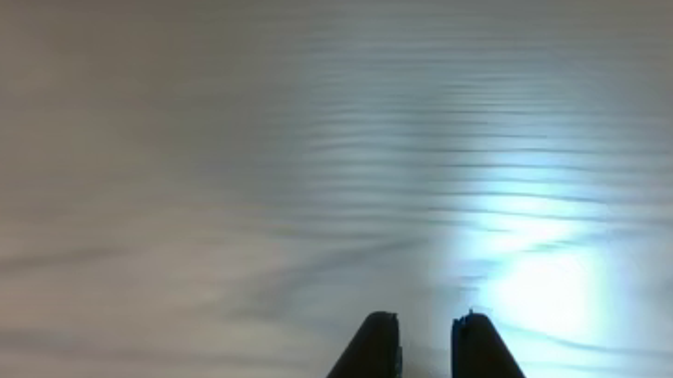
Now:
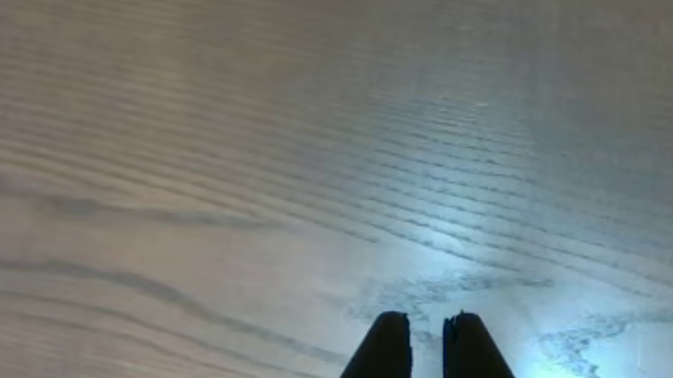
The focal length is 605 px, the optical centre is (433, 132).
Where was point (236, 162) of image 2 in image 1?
[61, 202]
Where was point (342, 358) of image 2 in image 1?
[242, 360]
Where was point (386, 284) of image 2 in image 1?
[261, 284]
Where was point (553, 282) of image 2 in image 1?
[425, 244]
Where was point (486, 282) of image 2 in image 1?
[360, 259]
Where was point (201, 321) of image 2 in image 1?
[89, 361]
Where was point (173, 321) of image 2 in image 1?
[60, 368]
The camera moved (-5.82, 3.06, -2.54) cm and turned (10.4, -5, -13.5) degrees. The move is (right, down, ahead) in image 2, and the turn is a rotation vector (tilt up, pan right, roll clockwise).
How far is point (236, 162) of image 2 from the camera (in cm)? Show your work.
In image 1: (61, 202)
Lens distortion: small
Without the rotation = (61, 202) rotated by (-10.4, 5, 13.5) degrees = (104, 227)
Shift in x = 104 - 236 = -132 px
Pixels from centre = 104 - 433 = -329 px
Depth = (focal length · move right - pixels from centre · move ahead) / shift = (605 · (-5.82) - (-329) · (-2.54)) / (-132) = (-3521.1 - 835.66) / (-132) = -4356.76 / (-132) = 33.0 cm
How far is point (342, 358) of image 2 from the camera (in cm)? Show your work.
In image 1: (242, 360)
Lens distortion: small
Without the rotation = (242, 360) rotated by (-10.4, 5, 13.5) degrees = (222, 437)
Shift in x = 222 - 342 = -120 px
Pixels from centre = 222 - 433 = -211 px
Depth = (focal length · move right - pixels from centre · move ahead) / shift = (605 · (-5.82) - (-211) · (-2.54)) / (-120) = (-3521.1 - 535.94) / (-120) = -4057.04 / (-120) = 33.8 cm
